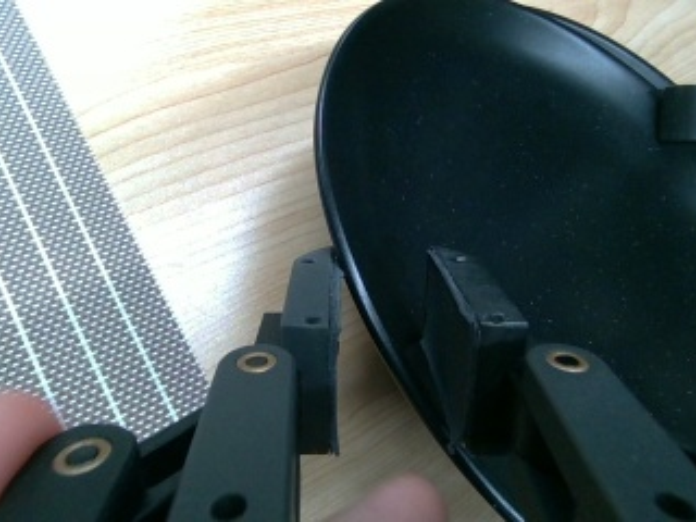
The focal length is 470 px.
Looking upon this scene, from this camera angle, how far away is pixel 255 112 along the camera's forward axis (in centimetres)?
18.7

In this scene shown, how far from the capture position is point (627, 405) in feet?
0.199

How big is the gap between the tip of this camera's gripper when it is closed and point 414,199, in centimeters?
5.3

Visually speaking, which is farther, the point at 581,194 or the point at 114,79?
the point at 581,194

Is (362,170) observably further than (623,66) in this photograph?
No

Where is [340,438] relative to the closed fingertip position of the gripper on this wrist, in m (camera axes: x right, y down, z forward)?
(-0.011, 0.049, 0.036)

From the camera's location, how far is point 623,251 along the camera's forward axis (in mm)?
188

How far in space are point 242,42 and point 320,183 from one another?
12.3 centimetres

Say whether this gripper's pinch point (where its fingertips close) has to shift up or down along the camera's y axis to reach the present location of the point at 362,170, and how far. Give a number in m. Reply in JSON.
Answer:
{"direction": "up", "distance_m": 0.034}

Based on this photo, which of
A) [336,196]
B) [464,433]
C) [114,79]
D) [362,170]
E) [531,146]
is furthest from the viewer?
[531,146]

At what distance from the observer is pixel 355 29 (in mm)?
154

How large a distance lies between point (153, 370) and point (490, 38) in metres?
0.178

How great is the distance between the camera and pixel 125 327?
0.455 feet

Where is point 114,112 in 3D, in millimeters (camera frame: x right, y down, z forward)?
(-83, -53, 165)

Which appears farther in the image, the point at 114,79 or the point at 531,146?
the point at 531,146

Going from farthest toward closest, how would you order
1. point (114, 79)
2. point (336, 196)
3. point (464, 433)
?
point (114, 79) → point (336, 196) → point (464, 433)

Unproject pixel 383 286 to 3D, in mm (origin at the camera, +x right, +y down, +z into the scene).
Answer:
(8, 6, 113)

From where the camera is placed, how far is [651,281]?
18.4 cm

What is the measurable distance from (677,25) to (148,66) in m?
0.389

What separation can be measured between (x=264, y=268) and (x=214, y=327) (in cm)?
2.7

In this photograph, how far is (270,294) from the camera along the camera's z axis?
160 millimetres

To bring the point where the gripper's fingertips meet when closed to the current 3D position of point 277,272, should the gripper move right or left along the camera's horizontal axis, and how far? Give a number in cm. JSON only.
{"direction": "left", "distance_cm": 3.3}

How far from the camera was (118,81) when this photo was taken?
0.561ft

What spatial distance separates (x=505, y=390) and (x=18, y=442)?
0.069 metres

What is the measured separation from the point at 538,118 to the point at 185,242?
0.150 meters

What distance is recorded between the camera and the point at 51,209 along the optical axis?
0.473 feet

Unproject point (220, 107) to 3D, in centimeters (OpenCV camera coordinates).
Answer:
(-4.9, -5.9, 18.2)
